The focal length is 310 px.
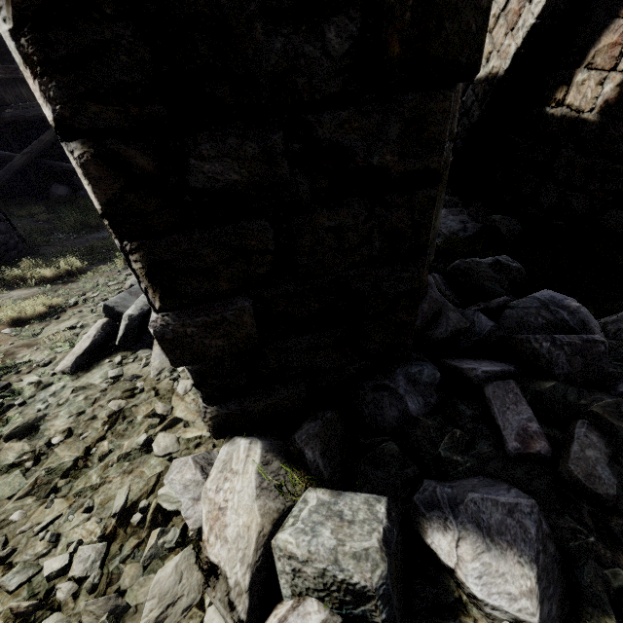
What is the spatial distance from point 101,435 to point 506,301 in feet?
11.0

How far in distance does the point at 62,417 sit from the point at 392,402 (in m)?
2.52

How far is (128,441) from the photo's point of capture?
2197 mm

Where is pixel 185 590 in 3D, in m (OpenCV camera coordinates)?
(-0.57, 1.27, 1.42)

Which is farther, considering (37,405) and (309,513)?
(37,405)

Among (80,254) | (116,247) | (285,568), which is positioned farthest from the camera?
(80,254)

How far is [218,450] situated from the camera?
2088 mm

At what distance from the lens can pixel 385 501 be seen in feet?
4.10

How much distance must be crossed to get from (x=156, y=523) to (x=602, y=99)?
6.53 meters

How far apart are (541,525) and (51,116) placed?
2.00 m

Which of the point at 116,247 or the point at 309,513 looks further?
the point at 116,247

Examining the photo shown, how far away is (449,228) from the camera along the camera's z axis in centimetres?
573

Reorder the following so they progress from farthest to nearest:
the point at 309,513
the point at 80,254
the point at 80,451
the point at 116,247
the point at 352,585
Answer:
the point at 80,254
the point at 116,247
the point at 80,451
the point at 309,513
the point at 352,585

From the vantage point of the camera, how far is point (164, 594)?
140 centimetres

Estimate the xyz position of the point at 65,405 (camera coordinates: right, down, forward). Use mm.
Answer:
(-2016, 770, 2555)

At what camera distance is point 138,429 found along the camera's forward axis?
2.29 m

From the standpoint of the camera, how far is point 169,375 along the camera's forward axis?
2.82 meters

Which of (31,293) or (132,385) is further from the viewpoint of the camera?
(31,293)

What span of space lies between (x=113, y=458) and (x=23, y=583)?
0.68 meters

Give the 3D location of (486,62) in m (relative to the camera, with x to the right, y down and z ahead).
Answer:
(2.90, -4.13, 5.17)

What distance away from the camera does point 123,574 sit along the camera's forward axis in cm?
150

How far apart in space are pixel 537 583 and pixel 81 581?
193 cm

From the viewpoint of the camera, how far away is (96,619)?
4.44 ft
